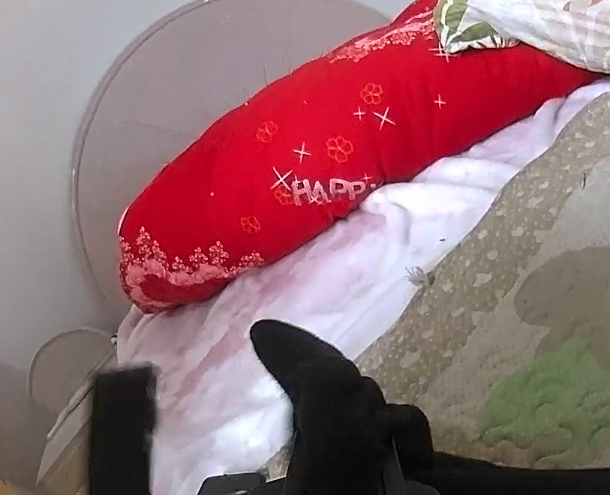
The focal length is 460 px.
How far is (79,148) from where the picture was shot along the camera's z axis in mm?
1335

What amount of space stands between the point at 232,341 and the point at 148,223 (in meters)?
0.296

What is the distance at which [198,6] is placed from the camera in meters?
1.445

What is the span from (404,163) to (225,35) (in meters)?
1.139

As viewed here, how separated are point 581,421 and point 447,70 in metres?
0.507

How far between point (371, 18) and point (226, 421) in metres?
1.738

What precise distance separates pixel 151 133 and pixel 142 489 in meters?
1.419

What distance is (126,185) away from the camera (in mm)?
1401

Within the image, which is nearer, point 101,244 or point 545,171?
point 545,171

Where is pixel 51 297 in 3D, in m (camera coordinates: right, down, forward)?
(-0.828, 0.130, 1.341)

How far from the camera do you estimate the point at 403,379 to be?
1.117 feet

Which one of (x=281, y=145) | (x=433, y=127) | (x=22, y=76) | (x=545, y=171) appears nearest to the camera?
(x=545, y=171)

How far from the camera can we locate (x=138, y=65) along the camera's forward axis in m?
1.380

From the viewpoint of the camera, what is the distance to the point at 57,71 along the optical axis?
128.2 centimetres

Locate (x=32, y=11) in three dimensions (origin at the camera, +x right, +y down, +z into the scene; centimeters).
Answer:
(-91.9, -83.9, 122.2)

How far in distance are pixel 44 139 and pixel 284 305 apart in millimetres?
1127

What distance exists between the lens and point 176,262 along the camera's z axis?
2.665 ft

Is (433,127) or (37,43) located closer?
(433,127)

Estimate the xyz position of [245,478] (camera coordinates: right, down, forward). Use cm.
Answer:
(-5.5, 20.1, 36.8)

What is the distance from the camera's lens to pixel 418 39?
2.020 ft

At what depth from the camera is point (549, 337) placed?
0.272 m

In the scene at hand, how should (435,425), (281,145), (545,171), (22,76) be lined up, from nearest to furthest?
(435,425) < (545,171) < (281,145) < (22,76)

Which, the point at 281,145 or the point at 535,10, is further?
the point at 281,145
